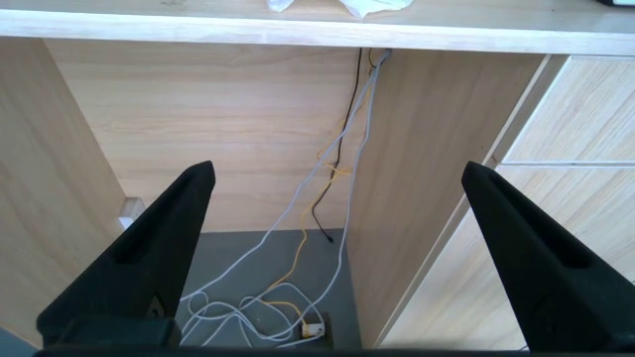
depth separation the point at (108,224) to the point at (222,234) (millimeters)	236
the point at (443,149) observed depth (millimeters)	472
range the point at (108,224) to the point at (222,234) (millimeters)	350
